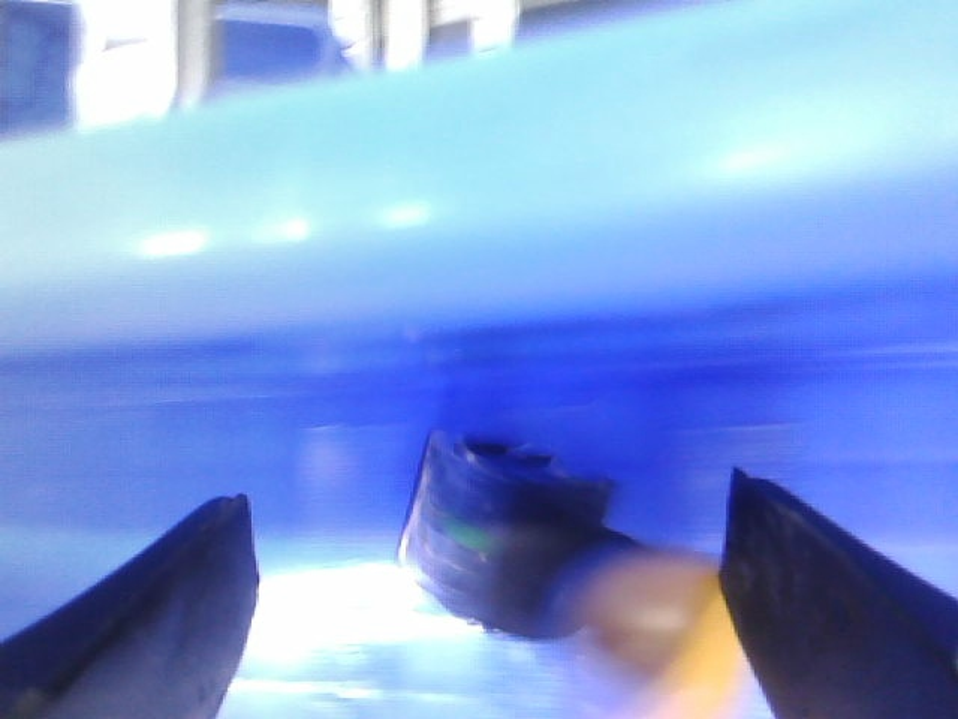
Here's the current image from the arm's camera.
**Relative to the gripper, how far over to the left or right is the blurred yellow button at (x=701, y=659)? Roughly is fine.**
43 mm to the right

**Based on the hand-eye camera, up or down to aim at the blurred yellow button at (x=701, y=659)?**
Down

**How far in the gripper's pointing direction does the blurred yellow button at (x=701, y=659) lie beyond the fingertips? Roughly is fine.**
21 mm

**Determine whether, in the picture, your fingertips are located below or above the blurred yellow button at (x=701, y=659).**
Above

